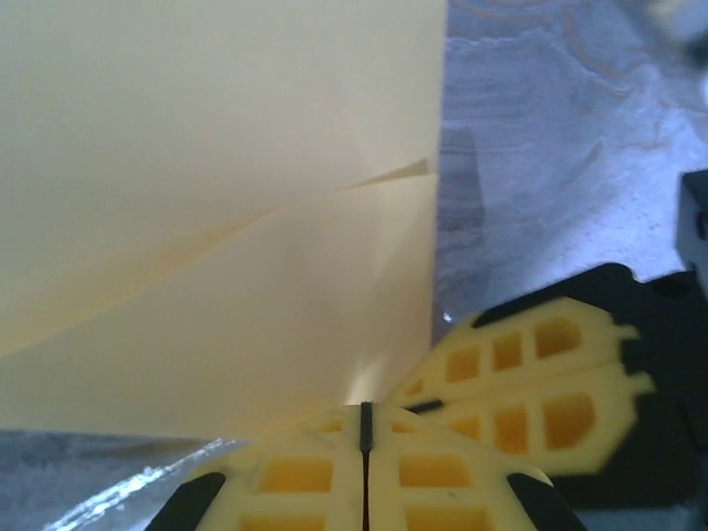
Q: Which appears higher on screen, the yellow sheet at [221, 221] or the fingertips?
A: the yellow sheet at [221, 221]
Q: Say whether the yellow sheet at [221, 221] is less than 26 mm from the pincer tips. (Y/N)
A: N
